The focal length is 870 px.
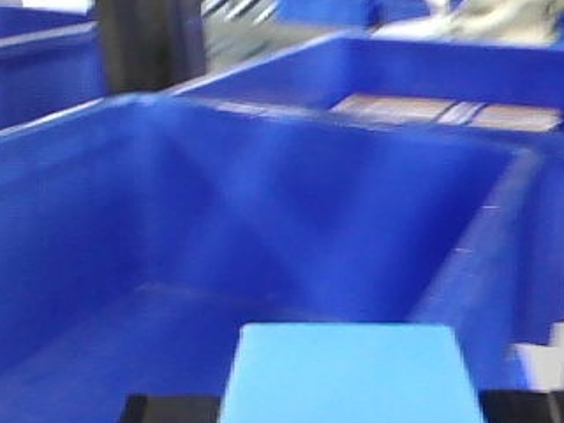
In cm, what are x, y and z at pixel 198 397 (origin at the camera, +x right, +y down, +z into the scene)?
(-1.0, 2.3, 10.9)

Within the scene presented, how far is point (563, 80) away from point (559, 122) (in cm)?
5.8

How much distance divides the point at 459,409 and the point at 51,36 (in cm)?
93.6

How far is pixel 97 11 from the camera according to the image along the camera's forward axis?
0.958 meters

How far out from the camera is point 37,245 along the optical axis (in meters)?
0.594

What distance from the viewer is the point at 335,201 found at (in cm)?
63.7

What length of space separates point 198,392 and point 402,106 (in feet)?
1.750

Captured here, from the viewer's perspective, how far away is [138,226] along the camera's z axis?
0.702 meters

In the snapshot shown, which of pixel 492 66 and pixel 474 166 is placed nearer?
pixel 474 166

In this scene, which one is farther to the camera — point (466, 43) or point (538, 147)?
point (466, 43)

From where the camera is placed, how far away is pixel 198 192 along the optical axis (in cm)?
68.1

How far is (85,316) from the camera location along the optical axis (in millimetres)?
657

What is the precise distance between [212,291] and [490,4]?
1.771m

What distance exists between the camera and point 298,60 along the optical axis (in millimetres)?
958

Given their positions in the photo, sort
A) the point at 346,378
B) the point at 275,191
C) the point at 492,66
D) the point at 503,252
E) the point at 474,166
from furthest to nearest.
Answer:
the point at 492,66 > the point at 275,191 > the point at 474,166 > the point at 503,252 > the point at 346,378

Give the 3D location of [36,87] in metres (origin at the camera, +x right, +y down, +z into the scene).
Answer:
(-0.265, -0.134, 0.962)

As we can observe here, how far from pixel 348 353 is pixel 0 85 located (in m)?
0.868

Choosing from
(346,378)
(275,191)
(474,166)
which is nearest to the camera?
(346,378)

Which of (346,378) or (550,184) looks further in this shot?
(550,184)

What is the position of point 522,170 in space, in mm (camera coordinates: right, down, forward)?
(149, -26, 525)

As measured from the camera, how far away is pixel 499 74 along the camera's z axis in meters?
1.010

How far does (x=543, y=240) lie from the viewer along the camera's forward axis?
620 mm

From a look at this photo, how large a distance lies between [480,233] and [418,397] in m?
0.337
